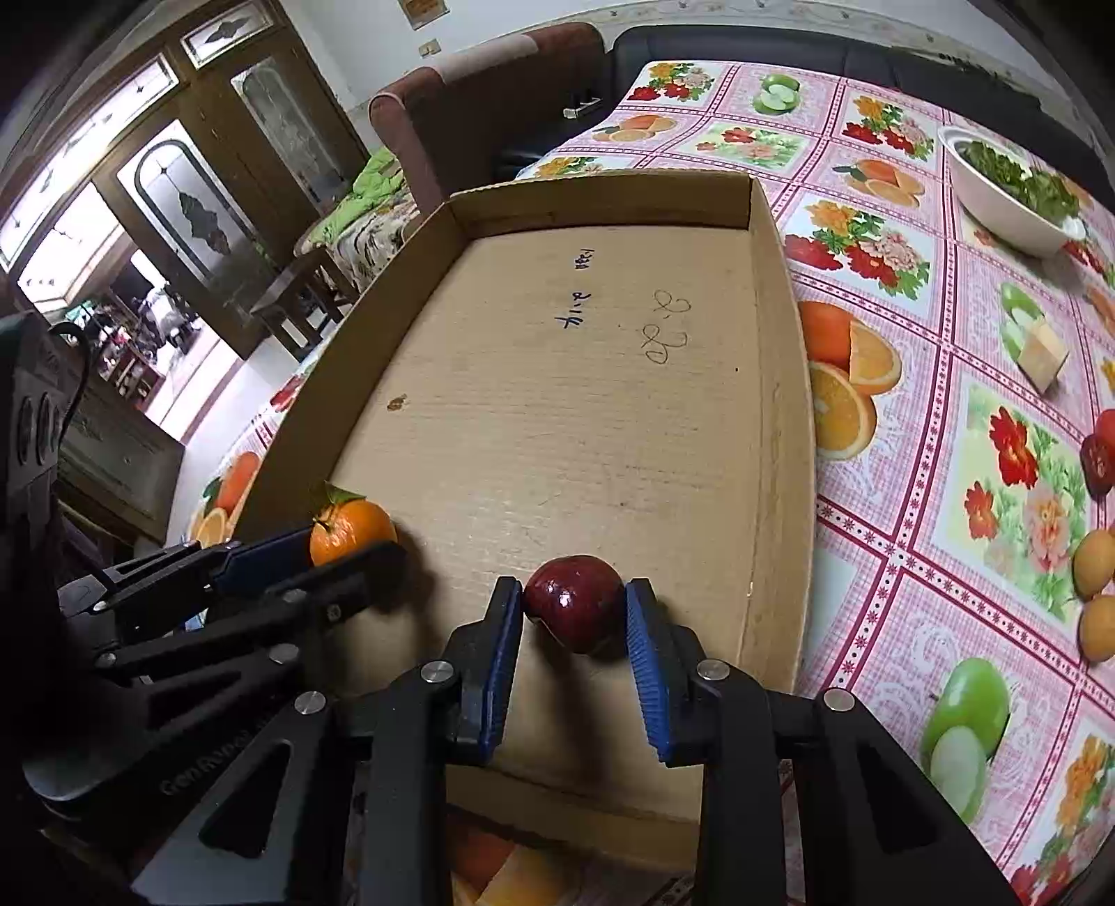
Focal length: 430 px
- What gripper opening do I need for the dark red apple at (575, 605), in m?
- 0.029 metres
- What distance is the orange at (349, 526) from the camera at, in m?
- 0.135 metres
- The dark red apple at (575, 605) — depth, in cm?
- 11.1 centimetres
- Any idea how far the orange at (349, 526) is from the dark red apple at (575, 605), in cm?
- 8.3 centimetres
